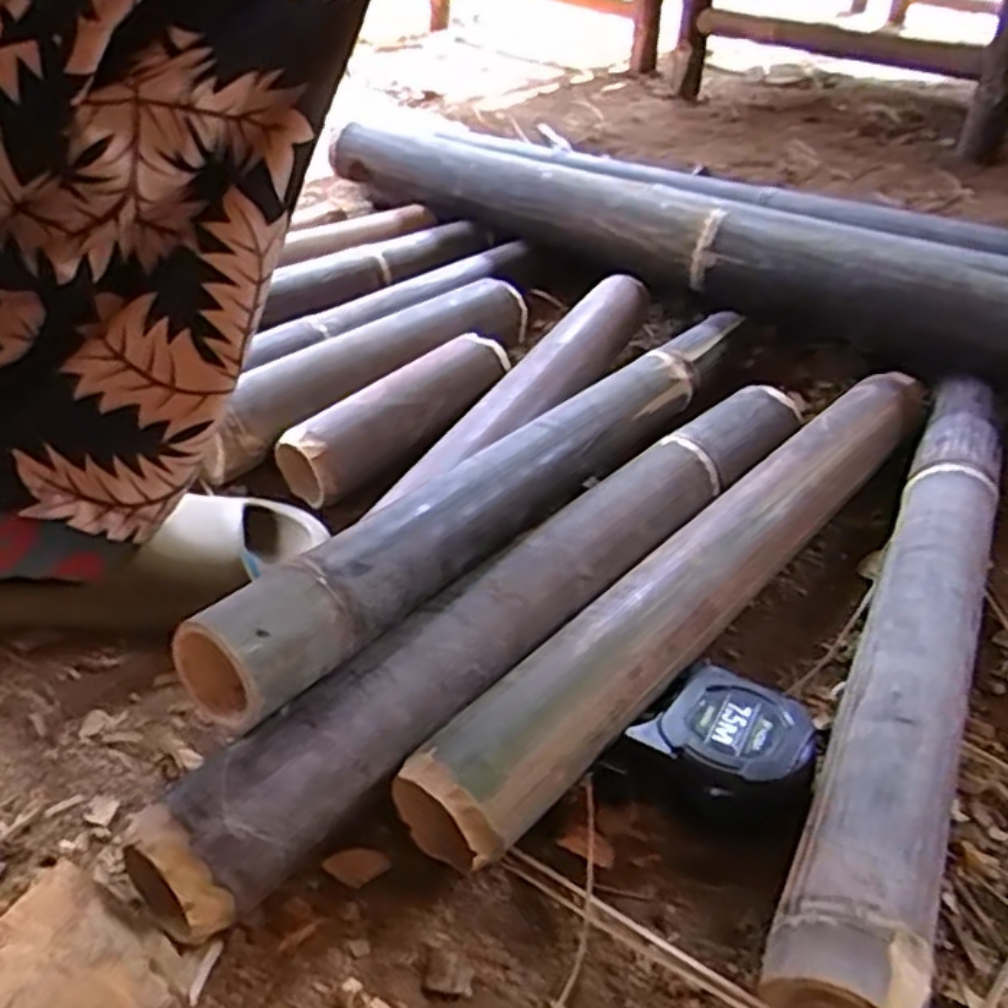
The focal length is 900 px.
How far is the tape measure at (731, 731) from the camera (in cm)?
45.9
